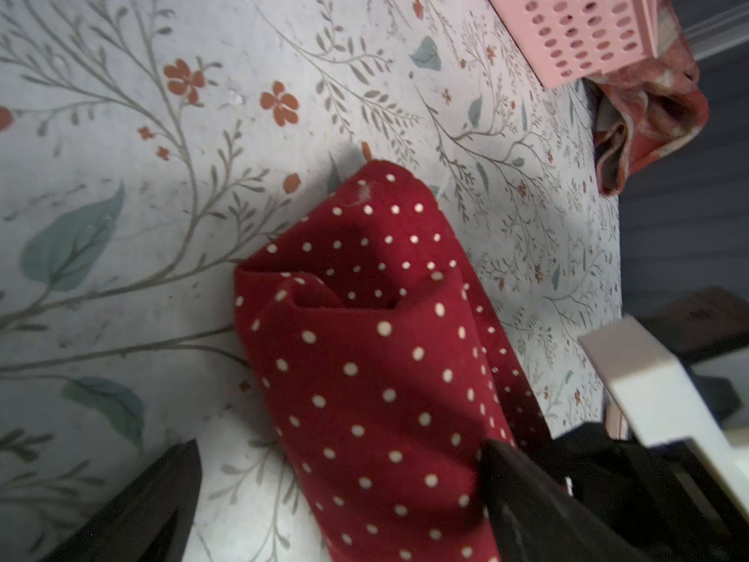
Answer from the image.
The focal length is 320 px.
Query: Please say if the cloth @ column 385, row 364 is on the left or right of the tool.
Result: Should be right.
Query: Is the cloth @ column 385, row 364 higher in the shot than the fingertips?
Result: Yes.
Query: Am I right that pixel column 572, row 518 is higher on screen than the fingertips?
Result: No.
